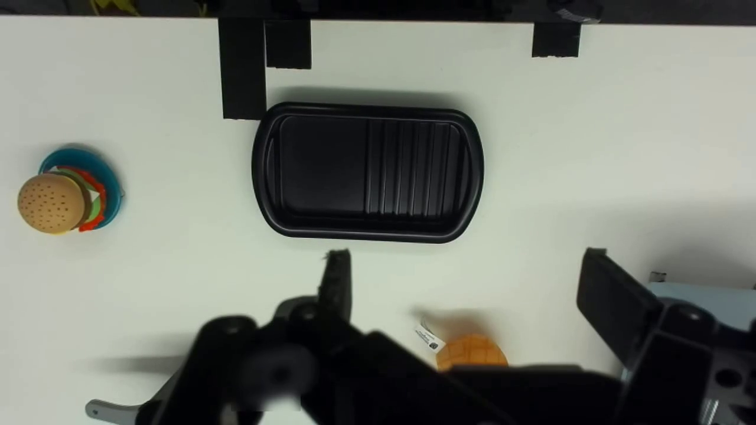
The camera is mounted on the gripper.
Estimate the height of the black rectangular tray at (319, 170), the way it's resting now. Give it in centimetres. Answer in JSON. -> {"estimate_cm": 2.4}
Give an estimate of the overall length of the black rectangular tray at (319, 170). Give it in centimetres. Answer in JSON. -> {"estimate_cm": 26.3}
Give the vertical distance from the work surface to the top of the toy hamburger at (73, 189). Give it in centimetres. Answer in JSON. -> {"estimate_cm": 5.1}
